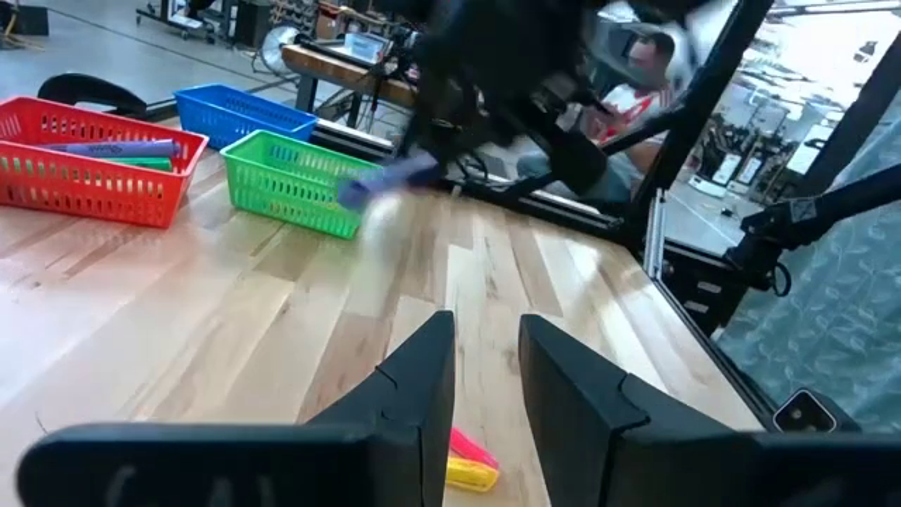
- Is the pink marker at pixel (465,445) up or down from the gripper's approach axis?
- Down.
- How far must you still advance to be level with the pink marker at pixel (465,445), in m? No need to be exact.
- 0.13 meters.
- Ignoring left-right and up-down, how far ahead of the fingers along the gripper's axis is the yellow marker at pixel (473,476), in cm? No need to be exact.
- 11 centimeters.
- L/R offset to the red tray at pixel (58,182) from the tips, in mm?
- 317 millimeters to the left.
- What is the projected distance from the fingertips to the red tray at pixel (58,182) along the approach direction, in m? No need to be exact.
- 0.25 meters.
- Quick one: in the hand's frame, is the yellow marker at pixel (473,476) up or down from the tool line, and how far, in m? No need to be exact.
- 0.16 meters down.
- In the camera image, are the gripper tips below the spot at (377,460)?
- No.
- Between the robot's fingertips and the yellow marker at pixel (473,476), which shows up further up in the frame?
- The robot's fingertips.
